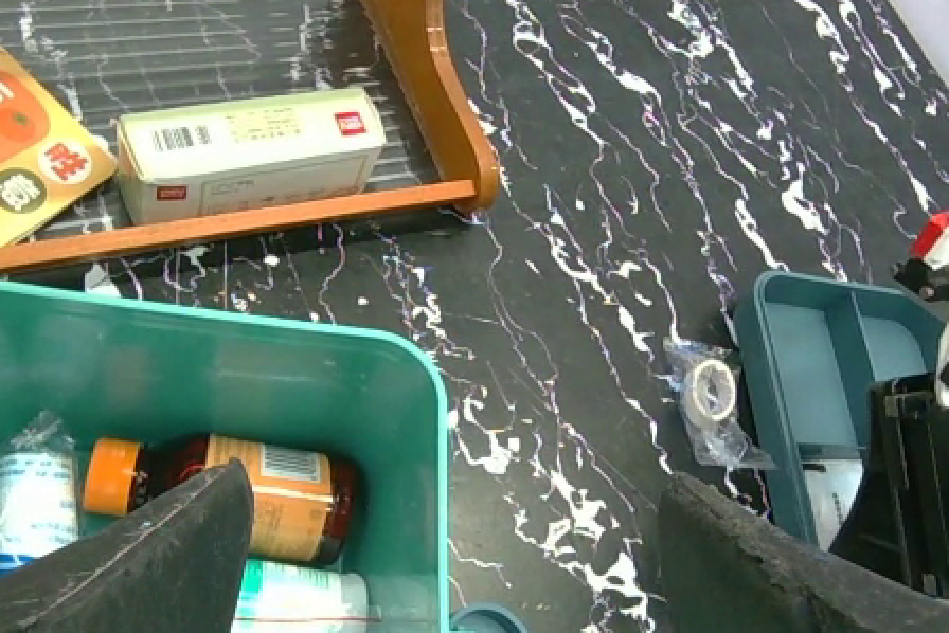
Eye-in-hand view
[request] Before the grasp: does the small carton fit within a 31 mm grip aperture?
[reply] no
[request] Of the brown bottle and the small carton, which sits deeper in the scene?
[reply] the small carton
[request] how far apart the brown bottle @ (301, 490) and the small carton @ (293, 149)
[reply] 155 mm
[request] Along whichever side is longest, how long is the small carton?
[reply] 118 mm
